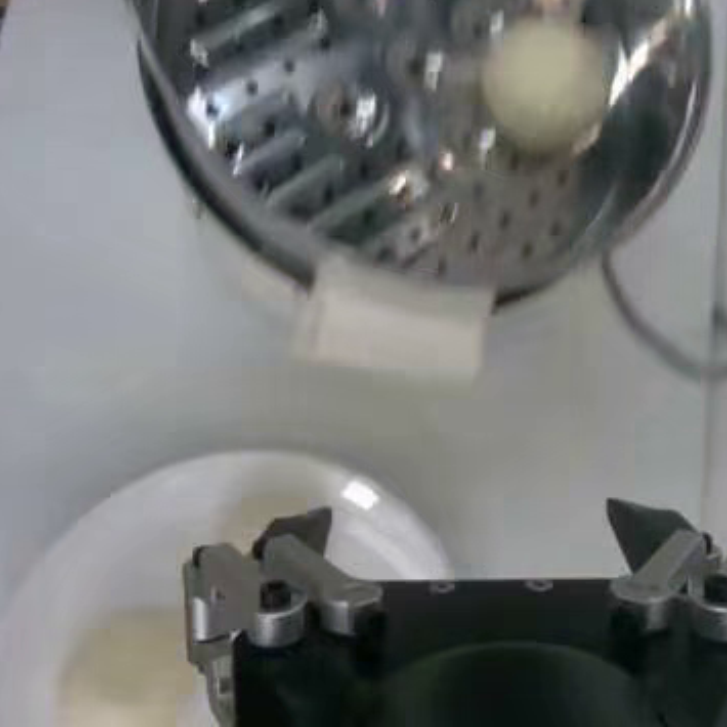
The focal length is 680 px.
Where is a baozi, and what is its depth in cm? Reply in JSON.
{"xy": [543, 72], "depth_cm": 36.3}
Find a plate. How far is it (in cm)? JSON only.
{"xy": [175, 517], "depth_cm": 44.4}
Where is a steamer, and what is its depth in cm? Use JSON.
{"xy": [275, 95], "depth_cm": 36.1}
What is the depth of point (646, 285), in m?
0.58
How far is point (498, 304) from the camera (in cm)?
33.3
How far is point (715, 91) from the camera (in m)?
0.64
